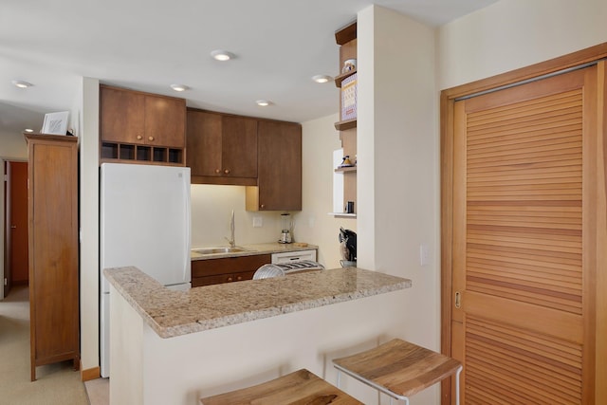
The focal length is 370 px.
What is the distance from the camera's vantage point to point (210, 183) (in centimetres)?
405

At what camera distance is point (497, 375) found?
1891 mm

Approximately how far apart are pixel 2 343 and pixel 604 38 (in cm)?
529

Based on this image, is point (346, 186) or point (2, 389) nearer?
point (346, 186)

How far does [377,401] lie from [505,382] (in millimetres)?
675

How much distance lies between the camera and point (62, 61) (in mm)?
2604

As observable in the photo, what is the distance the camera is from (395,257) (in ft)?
6.31

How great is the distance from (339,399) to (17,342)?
4.12 m

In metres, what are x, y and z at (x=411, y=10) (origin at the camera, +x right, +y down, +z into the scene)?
(0.56, -0.99, 1.93)

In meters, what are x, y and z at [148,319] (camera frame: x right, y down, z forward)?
(-0.45, 0.34, 1.08)

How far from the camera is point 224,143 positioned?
4.11 m

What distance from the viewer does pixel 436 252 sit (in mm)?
2123

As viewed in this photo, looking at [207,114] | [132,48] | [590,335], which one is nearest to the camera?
[590,335]

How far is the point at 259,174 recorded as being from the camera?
438 cm

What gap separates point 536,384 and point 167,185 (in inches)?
113

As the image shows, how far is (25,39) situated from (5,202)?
438 cm

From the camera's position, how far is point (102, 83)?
310 centimetres

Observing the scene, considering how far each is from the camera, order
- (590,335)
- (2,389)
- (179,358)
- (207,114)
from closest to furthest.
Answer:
1. (179,358)
2. (590,335)
3. (2,389)
4. (207,114)

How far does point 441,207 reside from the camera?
2107 millimetres

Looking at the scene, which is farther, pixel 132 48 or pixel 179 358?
pixel 132 48

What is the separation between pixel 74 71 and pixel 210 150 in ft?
4.80

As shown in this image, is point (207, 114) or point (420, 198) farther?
point (207, 114)

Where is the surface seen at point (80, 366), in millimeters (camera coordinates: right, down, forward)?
(-1882, 1383, 3139)
